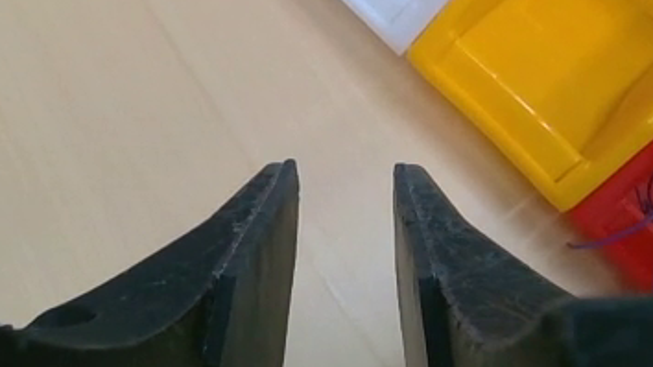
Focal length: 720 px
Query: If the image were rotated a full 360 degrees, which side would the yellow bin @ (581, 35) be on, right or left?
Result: Right
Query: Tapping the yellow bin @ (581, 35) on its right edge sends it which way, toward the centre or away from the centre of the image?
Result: Toward the centre
